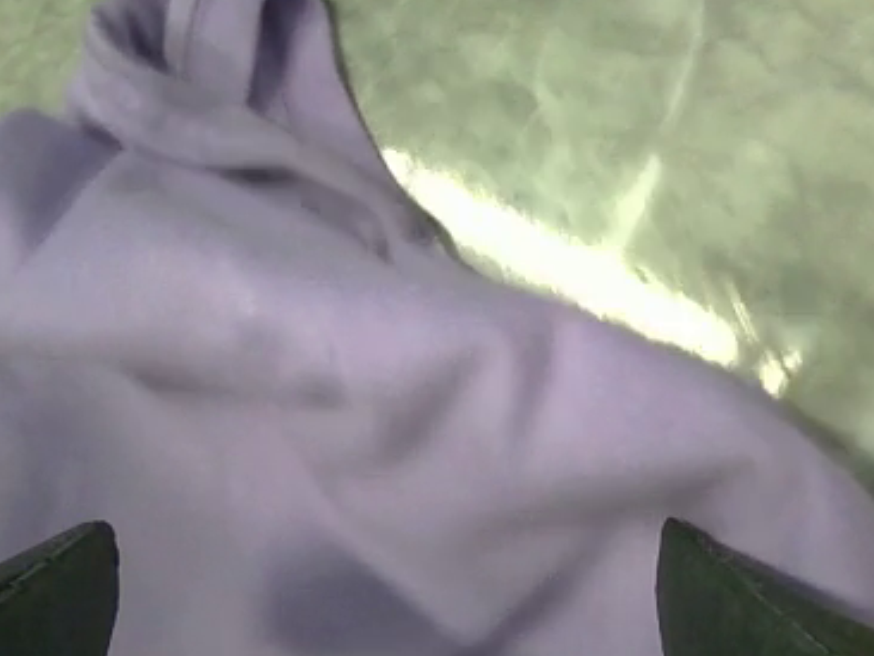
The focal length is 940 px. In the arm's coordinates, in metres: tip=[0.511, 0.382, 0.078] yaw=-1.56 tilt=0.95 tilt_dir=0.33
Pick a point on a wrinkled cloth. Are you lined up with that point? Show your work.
Wrinkled cloth: at (421, 652)
Going straight down, the gripper lands at: (439, 534)
Error right in the image: about -0.011 m
Error up in the image: about -0.026 m
Image right, in the arm's axes = (cos(yaw), sin(yaw)) = (cos(-1.56), sin(-1.56)) = (0.011, -1.000)
Image up, in the arm's axes = (-sin(yaw), cos(yaw)) = (1.000, 0.011)
Move = error right * image right + error up * image up = -0.011 * (0.011, -1.000) + (-0.026) * (1.000, 0.011) = (-0.026, 0.011) m
New position = tip + move = (0.511, 0.382) + (-0.026, 0.011) = (0.485, 0.393) m
Length of the move = sqrt((-0.026)^2 + 0.011^2) = 0.028 m
Lined up (within 0.02 m)? 0.028 >= 0.02, so no
